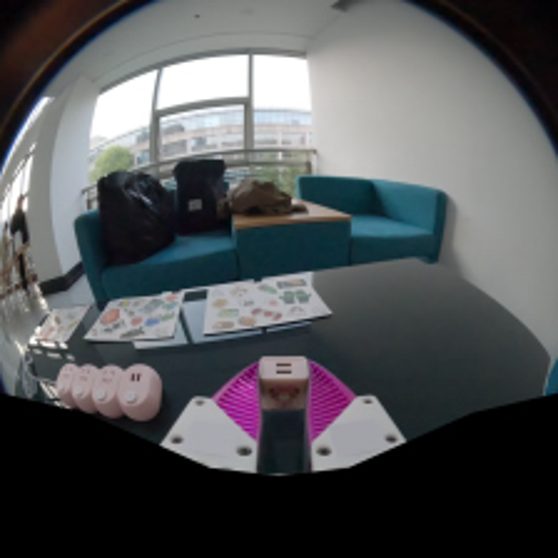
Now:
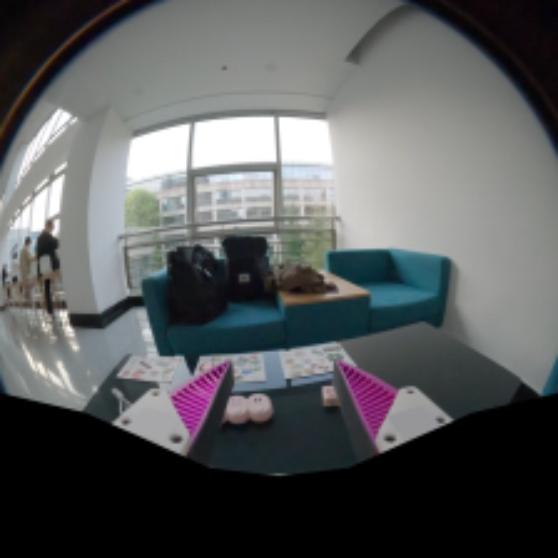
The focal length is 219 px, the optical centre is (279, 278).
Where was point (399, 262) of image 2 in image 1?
[385, 194]
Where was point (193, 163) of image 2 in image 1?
[158, 104]
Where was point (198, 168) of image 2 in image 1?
[163, 108]
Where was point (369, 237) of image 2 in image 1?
[350, 169]
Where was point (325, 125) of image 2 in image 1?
[304, 63]
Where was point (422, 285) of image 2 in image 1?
[413, 220]
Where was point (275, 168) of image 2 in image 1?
[245, 101]
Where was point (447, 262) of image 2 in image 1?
[443, 198]
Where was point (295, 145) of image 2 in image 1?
[269, 80]
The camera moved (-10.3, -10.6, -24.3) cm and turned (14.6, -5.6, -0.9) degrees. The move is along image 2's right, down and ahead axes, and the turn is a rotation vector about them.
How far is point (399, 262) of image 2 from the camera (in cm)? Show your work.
Match in image 1: (385, 194)
Lens distortion: too large to triangulate
Depth by eye ≈ 156.5 cm
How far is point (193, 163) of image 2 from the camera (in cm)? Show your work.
Match in image 1: (158, 104)
Lens distortion: too large to triangulate
Depth by eye ≈ 272.1 cm
